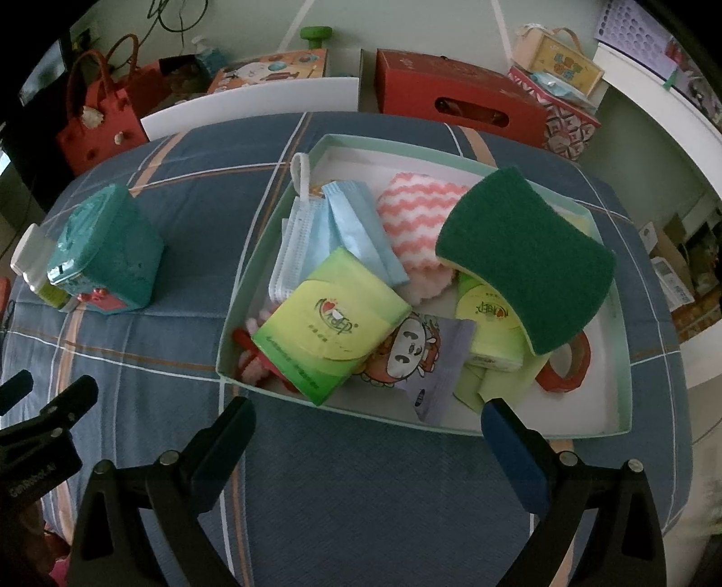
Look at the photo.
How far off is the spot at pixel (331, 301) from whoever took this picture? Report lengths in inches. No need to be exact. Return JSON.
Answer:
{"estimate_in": 5}
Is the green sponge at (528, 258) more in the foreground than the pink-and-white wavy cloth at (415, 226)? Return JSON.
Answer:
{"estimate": true}
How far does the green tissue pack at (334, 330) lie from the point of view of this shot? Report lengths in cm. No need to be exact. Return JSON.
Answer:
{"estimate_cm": 12}
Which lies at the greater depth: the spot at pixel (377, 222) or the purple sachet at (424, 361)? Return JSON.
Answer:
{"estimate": "spot at pixel (377, 222)"}
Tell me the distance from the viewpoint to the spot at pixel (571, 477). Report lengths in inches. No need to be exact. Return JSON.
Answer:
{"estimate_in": 2}
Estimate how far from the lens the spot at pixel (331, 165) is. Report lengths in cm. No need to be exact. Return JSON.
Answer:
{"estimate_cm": 24}
